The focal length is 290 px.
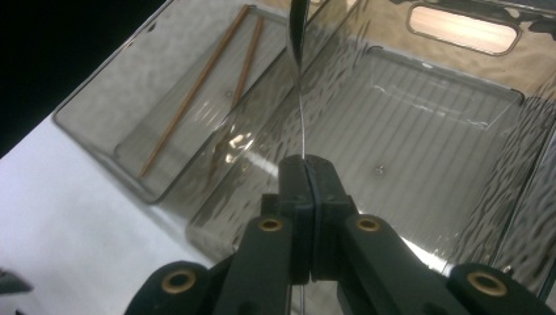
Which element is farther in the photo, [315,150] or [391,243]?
[315,150]

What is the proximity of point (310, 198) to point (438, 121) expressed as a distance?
22.6 centimetres

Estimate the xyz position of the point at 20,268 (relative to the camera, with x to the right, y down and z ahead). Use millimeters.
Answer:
(-255, 109, 281)

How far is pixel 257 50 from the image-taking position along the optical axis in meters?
0.335

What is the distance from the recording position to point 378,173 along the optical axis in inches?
9.65

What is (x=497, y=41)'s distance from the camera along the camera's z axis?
0.749 ft

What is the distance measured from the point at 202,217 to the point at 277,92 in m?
0.122

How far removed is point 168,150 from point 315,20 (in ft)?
0.635

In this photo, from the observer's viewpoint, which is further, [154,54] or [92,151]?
[154,54]

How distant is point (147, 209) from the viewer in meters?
0.279

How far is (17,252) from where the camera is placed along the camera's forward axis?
28.9cm

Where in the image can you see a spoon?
(297, 75)

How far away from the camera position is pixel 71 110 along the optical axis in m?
0.262

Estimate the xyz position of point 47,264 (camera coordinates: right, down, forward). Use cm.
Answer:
(-22.5, 10.4, 27.7)

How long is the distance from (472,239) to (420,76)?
0.157 metres

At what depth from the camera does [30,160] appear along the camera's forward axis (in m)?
0.340

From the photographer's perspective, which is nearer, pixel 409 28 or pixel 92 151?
pixel 92 151

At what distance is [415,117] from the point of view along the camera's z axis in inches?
10.25
